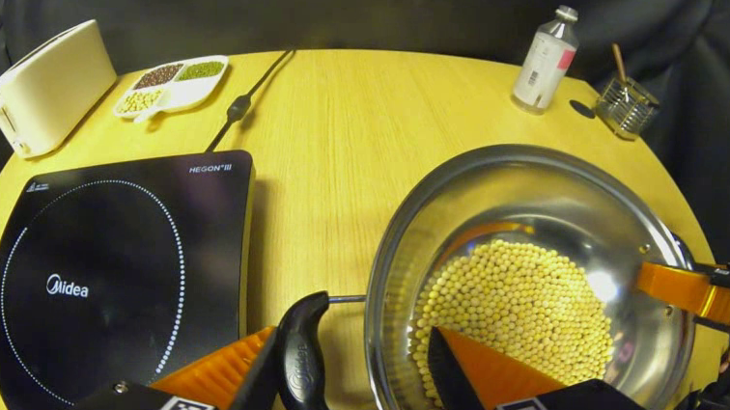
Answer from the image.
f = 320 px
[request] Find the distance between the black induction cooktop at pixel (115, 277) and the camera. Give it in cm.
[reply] The black induction cooktop at pixel (115, 277) sits about 13.9cm away.
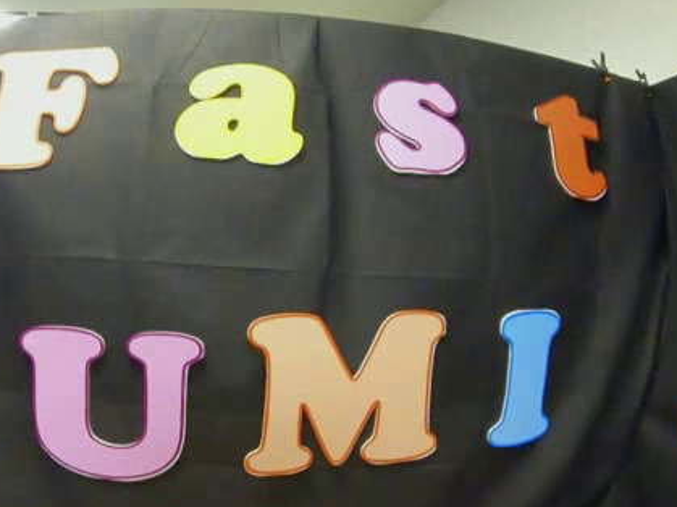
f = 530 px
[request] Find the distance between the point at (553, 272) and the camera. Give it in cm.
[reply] The point at (553, 272) sits about 97.8cm away.
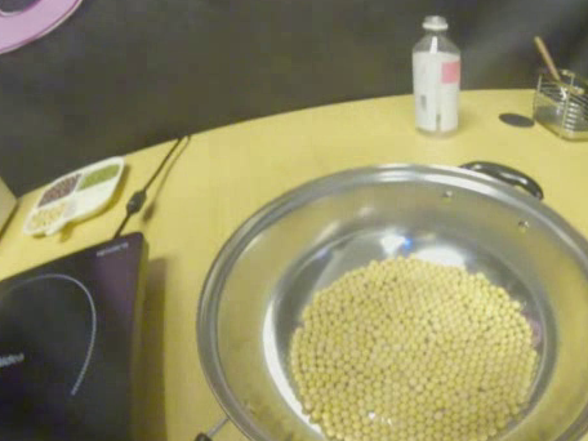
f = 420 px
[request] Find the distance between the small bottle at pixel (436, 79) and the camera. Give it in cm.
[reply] The small bottle at pixel (436, 79) sits about 48.8cm away.
